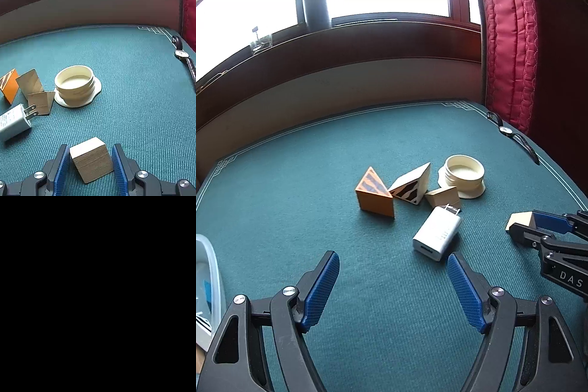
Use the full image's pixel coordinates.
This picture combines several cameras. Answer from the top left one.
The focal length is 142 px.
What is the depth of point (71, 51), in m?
0.266
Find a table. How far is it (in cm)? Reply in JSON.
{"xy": [160, 110], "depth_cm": 14.7}
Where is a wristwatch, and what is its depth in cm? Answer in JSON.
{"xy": [189, 64], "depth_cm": 17.5}
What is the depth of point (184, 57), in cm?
19.8
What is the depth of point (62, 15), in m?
0.406
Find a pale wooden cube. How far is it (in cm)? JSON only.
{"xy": [92, 159], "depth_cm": 10.9}
